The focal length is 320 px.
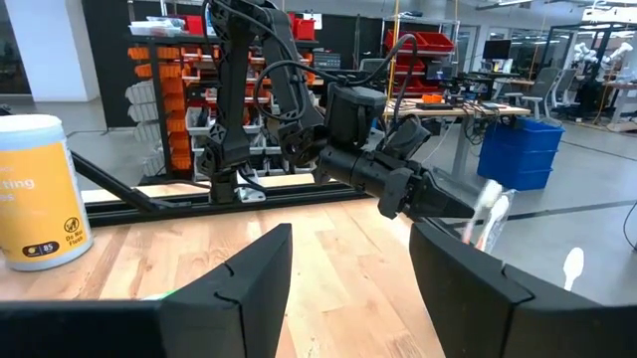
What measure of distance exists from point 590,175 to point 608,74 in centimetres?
265.1

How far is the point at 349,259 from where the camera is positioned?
0.527m

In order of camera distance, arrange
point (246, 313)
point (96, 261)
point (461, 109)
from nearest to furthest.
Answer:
point (246, 313)
point (96, 261)
point (461, 109)

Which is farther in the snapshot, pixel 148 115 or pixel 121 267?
pixel 148 115

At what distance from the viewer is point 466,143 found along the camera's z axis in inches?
115.79

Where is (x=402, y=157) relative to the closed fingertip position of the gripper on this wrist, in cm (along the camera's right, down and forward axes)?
(9.7, -4.8, 30.6)

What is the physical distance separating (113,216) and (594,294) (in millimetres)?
2203

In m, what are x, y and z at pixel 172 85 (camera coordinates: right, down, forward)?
(-1.048, -0.680, 2.276)

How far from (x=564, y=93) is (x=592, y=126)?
3.161 ft

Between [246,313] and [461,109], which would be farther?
[461,109]

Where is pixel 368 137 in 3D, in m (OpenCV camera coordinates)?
(0.066, -0.057, 0.432)

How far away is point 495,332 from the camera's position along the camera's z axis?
2.48 inches

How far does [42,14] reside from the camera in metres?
3.972

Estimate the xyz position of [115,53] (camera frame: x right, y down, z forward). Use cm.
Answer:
(-230.0, -143.6, 358.5)

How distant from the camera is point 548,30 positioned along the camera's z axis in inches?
195.64

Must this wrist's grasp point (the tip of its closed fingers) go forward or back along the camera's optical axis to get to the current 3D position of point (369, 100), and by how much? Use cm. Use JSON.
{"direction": "forward", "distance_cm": 28.8}

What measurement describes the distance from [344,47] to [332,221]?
4.760 meters

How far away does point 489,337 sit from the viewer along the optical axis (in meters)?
0.065

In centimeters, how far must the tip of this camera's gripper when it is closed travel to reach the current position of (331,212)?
57.0

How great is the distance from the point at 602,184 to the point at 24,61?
22.684 feet

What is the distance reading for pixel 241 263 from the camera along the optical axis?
7.4 centimetres

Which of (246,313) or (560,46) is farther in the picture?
(560,46)

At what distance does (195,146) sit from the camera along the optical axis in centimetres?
216.8

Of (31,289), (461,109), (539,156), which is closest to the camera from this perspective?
(31,289)

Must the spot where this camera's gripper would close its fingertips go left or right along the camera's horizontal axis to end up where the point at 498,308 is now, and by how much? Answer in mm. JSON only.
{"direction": "right", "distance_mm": 24}

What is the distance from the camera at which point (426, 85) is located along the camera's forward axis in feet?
15.565

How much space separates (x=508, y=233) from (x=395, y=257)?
6.919 ft
